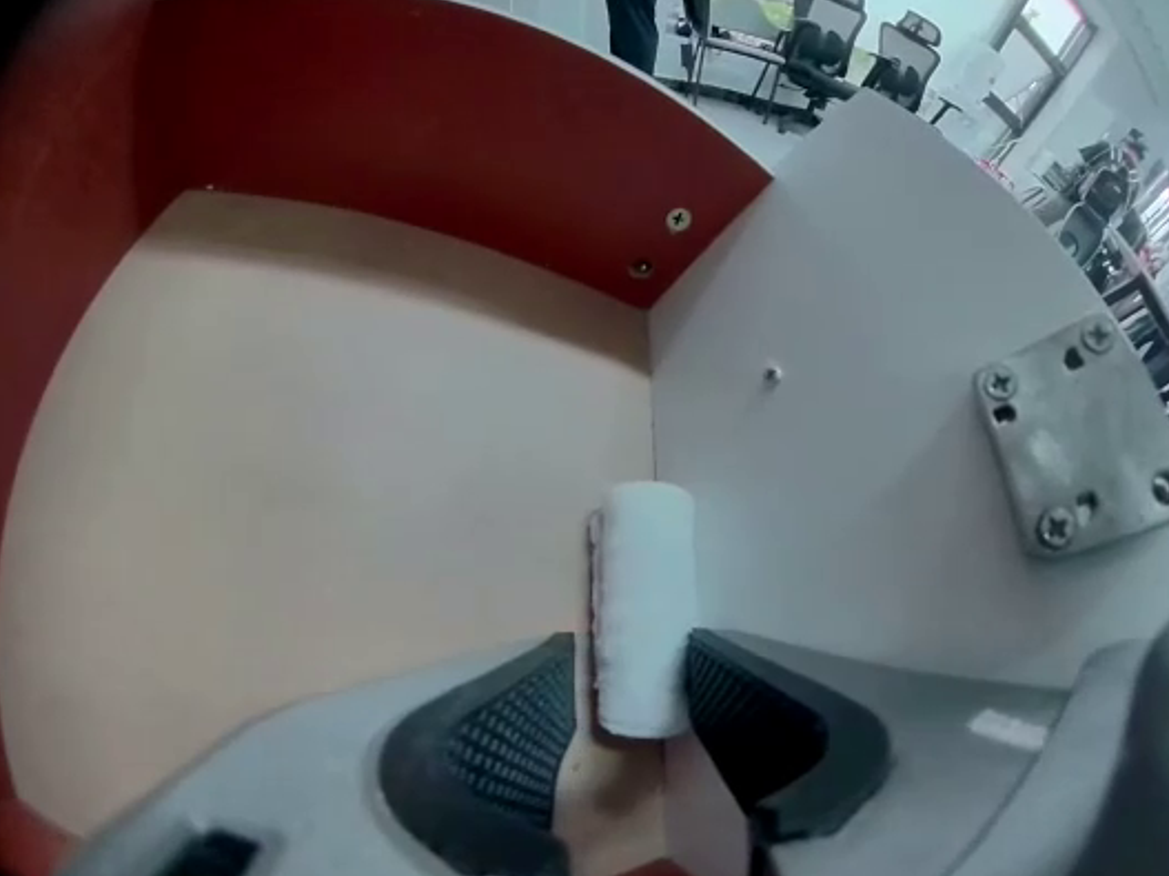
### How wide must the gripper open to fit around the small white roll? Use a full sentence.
Measured across, the small white roll comes to 0.035 m.

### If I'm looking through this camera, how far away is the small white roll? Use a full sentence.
The depth of the small white roll is 0.102 m.

